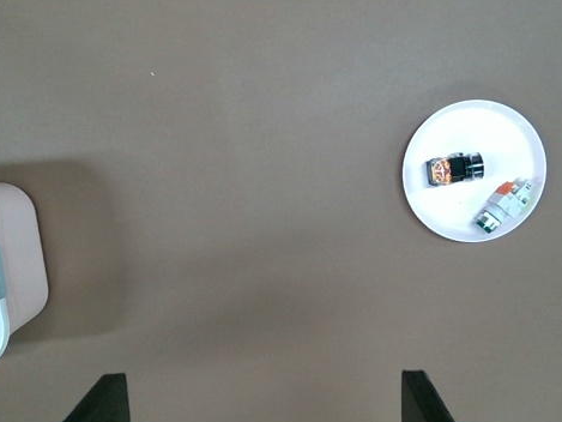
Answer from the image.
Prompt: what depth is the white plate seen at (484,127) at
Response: About 0.600 m.

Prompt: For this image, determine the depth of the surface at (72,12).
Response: About 0.627 m.

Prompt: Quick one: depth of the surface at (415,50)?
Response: About 0.599 m.

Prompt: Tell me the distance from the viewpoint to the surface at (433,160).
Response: About 0.608 m.

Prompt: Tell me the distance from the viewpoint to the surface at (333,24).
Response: About 0.603 m.

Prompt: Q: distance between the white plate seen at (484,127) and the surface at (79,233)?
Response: About 0.574 m.

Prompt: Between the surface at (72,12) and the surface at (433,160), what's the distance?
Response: About 0.521 m.

